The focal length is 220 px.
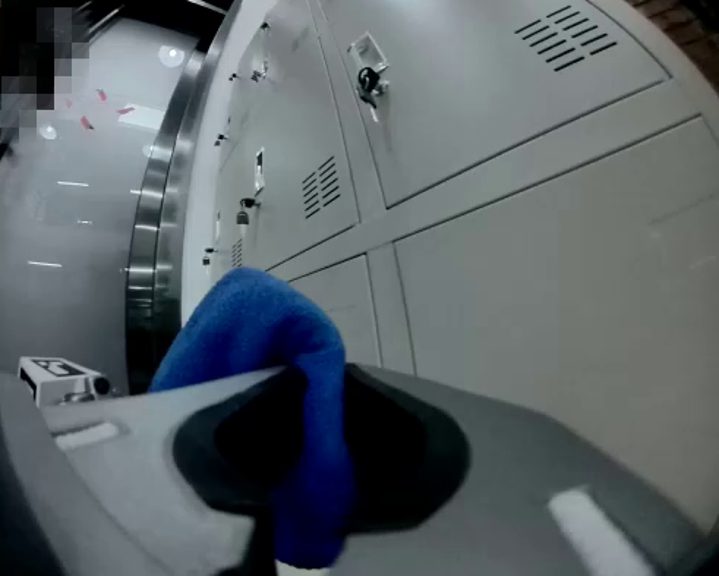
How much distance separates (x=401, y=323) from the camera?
190 millimetres

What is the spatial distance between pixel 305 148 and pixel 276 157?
0.10 metres

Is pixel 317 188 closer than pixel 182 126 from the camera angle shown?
Yes

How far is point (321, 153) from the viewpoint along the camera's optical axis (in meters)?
0.26

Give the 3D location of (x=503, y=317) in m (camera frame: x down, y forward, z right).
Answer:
(0.022, 0.141, 0.097)

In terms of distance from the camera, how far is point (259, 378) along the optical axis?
81 millimetres

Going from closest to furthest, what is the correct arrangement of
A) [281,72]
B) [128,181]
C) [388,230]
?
1. [388,230]
2. [281,72]
3. [128,181]

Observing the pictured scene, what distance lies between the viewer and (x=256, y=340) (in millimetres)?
89

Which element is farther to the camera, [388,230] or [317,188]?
[317,188]

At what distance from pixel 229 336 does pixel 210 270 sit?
24.67 inches

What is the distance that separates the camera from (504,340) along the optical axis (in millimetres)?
141

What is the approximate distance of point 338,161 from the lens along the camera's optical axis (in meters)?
0.24

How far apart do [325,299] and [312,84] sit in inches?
14.06

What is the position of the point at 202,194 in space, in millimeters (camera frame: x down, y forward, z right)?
(-310, 590, -529)

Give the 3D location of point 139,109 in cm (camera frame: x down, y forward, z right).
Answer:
(-83.4, 52.5, -103.4)

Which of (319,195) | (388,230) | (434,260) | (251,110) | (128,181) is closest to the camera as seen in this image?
(434,260)

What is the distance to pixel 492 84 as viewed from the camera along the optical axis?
125 millimetres

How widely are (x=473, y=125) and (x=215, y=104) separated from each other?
1103 mm

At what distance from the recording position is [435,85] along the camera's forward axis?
0.15 m

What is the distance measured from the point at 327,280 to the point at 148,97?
1397mm

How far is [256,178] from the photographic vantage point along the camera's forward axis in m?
0.39

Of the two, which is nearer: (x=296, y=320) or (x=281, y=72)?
(x=296, y=320)

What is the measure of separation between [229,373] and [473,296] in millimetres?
156
